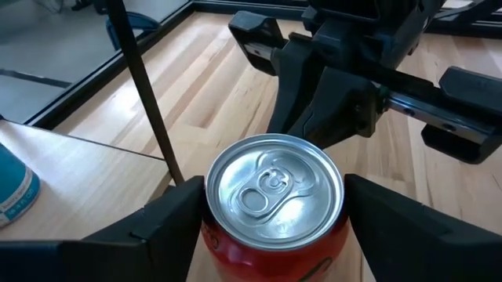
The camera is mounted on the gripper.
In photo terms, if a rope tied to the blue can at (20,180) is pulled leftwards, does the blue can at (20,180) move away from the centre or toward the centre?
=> away from the centre
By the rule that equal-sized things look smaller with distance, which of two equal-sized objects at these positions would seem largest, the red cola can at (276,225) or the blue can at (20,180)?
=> the red cola can
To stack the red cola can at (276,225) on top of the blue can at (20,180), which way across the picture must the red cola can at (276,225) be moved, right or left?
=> left
